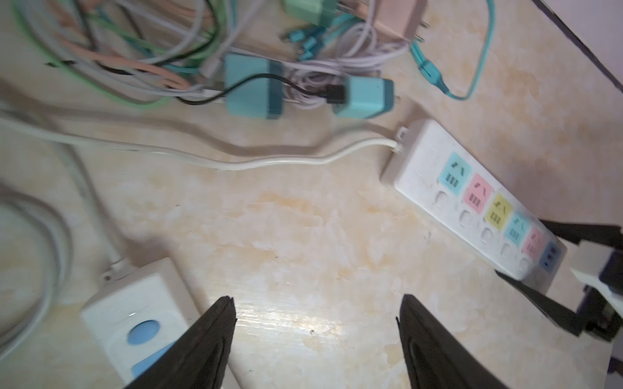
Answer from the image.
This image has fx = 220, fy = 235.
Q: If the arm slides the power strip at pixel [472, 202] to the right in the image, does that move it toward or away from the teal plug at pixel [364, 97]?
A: away from
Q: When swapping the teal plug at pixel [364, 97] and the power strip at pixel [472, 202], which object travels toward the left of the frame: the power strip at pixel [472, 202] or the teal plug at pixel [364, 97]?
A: the power strip
